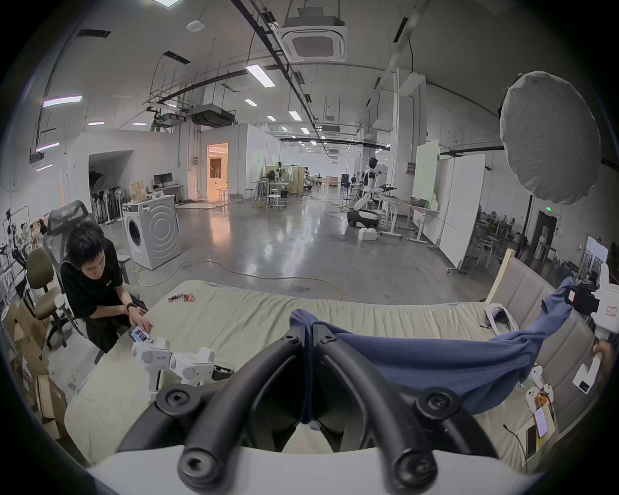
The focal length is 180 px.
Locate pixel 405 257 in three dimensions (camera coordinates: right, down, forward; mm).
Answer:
(1527, 133, 2647)

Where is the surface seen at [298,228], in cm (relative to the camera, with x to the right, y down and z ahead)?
(-21.6, -39.4, 357.5)

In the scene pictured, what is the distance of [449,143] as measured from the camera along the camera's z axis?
4.417 m

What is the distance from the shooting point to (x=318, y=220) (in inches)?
164.10

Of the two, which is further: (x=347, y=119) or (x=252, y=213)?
(x=347, y=119)

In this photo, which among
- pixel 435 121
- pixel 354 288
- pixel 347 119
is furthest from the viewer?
pixel 347 119

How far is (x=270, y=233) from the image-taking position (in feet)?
10.590

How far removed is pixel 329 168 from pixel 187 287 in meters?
6.532

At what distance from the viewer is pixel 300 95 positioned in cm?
485.8

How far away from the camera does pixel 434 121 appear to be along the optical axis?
423.1 centimetres

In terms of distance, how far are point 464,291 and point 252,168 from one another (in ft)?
23.019

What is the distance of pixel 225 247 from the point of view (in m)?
2.554

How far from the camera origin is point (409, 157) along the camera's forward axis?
178.35 inches

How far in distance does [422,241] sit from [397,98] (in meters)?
4.689

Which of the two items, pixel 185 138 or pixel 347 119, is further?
pixel 347 119

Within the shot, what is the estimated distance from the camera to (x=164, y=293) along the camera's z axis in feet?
4.518

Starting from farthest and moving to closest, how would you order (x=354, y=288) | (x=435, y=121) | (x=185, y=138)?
(x=185, y=138)
(x=435, y=121)
(x=354, y=288)

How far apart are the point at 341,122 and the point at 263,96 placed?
10.459 ft

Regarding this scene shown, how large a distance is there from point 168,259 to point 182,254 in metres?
0.274

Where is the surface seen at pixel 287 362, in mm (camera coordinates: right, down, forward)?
(-10, 52, 73)

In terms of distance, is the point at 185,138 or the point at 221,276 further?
the point at 185,138

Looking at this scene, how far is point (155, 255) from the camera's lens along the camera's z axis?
1701 mm

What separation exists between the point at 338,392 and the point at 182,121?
26.067ft
